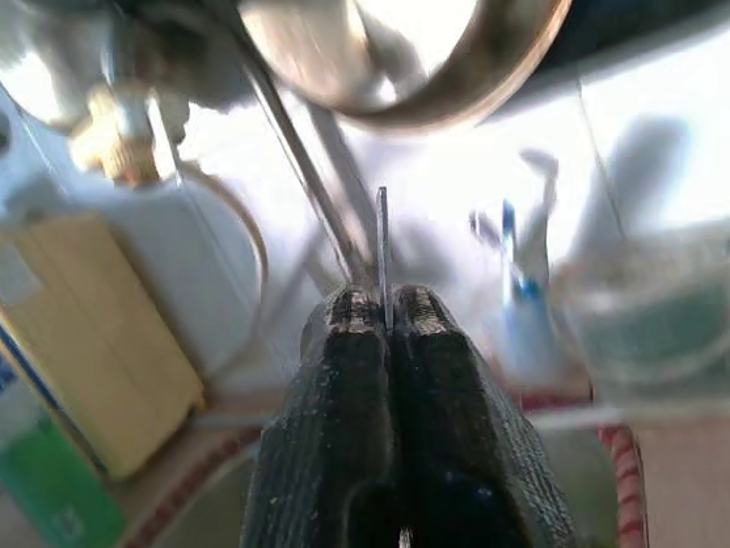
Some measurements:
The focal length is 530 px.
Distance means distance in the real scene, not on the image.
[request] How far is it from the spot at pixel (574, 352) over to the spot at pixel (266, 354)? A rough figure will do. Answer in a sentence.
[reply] The direct distance between the spot at pixel (574, 352) and the spot at pixel (266, 354) works out to 14 in.
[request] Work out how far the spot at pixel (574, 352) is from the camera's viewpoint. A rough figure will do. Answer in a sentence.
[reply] The distance between the lens and the spot at pixel (574, 352) is 14 in.
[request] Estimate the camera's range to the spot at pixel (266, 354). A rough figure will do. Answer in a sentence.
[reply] The spot at pixel (266, 354) sits 24 in from the camera.
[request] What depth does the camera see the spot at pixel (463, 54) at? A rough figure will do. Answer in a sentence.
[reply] From the lens, the spot at pixel (463, 54) is about 12 in away.
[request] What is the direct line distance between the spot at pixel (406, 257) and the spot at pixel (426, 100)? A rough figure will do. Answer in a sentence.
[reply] Measured in 3D, the distance from the spot at pixel (406, 257) to the spot at pixel (426, 100) is 7 in.
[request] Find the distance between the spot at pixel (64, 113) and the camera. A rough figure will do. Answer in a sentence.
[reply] The spot at pixel (64, 113) is at a depth of 16 in.
